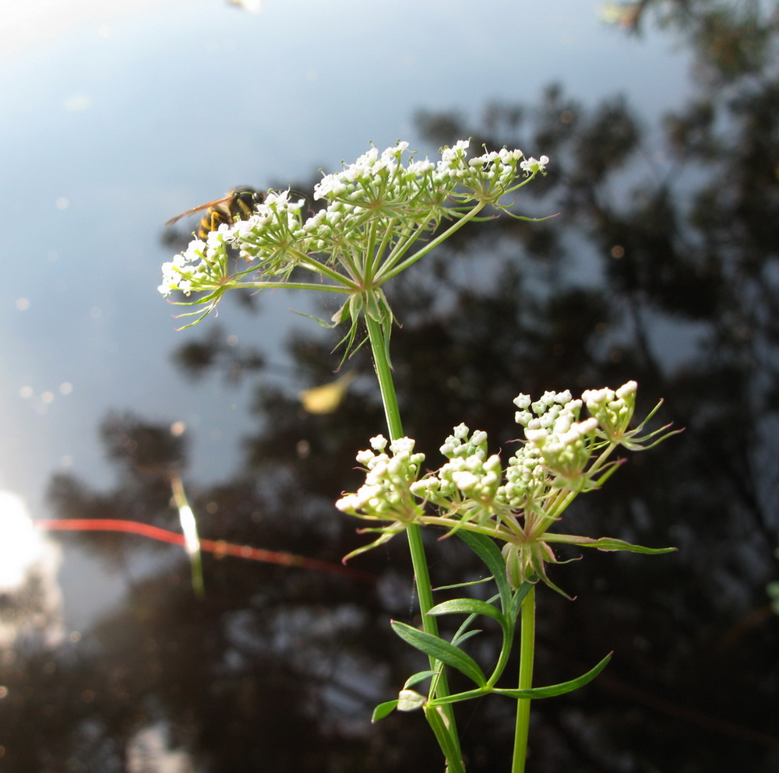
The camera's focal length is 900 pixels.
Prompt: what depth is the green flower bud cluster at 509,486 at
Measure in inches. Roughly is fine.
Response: 4 in.

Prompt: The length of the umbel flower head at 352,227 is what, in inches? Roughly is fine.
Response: 2 in.

